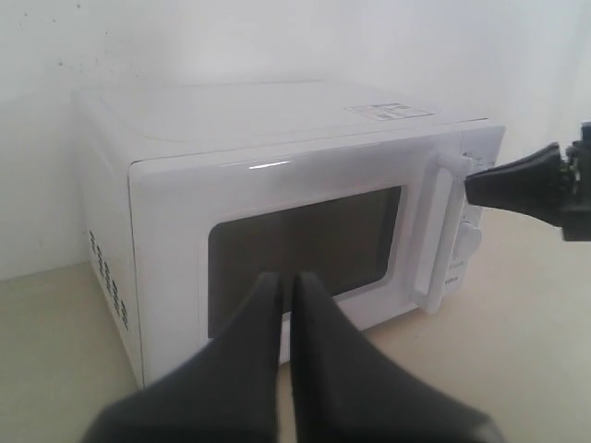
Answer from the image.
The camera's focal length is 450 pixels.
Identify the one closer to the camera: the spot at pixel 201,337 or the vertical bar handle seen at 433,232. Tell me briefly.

It looks like the spot at pixel 201,337 is nearer.

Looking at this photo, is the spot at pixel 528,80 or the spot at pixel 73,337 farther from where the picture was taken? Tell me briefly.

The spot at pixel 528,80 is more distant.

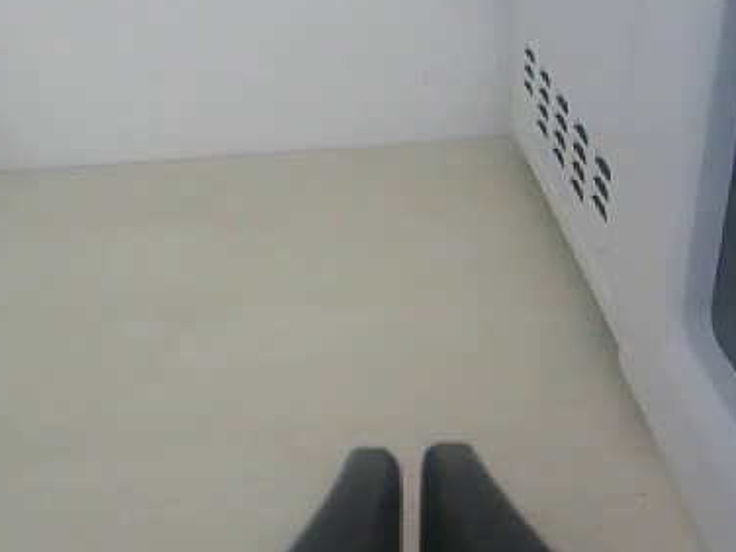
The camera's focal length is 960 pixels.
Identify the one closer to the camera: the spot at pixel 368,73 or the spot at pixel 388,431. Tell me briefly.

It looks like the spot at pixel 388,431 is nearer.

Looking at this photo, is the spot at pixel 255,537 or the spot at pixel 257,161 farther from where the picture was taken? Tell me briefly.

The spot at pixel 257,161 is more distant.

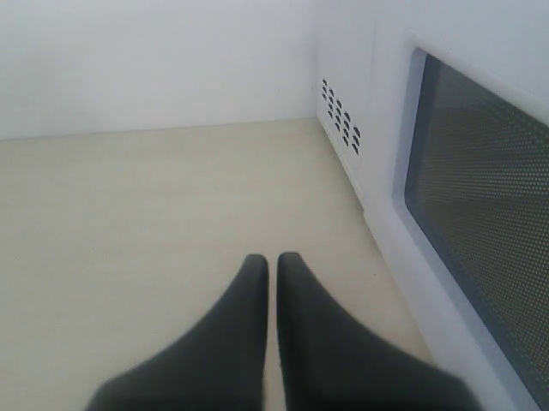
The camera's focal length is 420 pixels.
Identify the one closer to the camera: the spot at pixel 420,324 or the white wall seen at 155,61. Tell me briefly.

It looks like the spot at pixel 420,324 is nearer.

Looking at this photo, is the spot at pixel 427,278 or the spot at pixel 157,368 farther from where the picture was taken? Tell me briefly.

The spot at pixel 427,278 is more distant.

